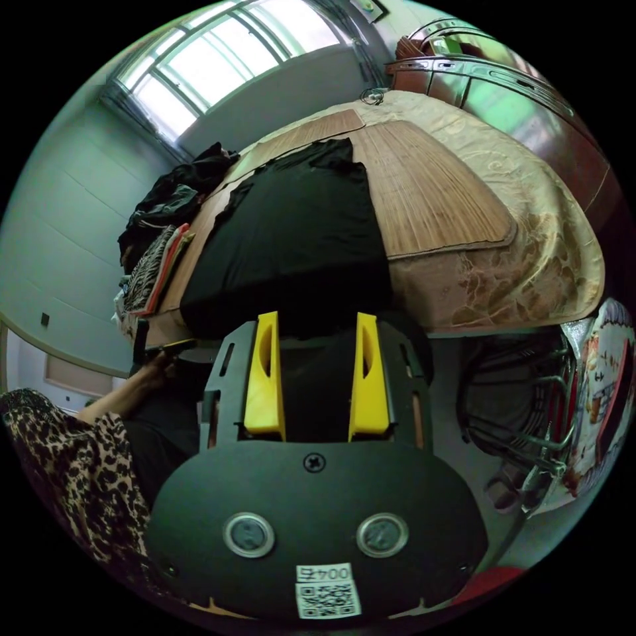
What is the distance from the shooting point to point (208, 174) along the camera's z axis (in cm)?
95.6

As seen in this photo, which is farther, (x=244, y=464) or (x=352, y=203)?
(x=352, y=203)

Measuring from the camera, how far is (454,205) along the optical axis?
0.26m

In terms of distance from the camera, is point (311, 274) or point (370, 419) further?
point (311, 274)

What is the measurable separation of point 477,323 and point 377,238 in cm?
25.0

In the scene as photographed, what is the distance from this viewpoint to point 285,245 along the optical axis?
1.284ft

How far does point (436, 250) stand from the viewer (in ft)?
0.82

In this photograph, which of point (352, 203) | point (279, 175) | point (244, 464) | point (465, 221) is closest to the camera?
point (244, 464)

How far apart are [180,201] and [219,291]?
1.05 m

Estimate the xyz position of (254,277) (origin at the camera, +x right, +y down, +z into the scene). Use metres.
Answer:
(-0.150, -0.102, 0.396)

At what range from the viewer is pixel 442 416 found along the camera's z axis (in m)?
0.67

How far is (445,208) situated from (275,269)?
370mm

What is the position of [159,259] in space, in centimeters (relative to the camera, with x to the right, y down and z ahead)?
(-74.3, -28.9, 62.8)

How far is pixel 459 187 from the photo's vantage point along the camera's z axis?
0.27 metres

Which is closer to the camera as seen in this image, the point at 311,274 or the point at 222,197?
the point at 311,274

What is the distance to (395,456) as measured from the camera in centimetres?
4.5

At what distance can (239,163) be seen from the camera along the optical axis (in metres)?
1.03

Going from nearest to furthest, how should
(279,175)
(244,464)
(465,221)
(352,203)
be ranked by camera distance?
1. (244,464)
2. (465,221)
3. (352,203)
4. (279,175)

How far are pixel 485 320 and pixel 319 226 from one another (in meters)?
0.39

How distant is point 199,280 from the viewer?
1.692 feet

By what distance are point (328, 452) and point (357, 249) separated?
0.32m

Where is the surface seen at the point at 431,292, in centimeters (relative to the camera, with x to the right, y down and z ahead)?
(19.4, -5.2, 28.4)

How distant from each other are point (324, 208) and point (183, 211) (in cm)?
107.1
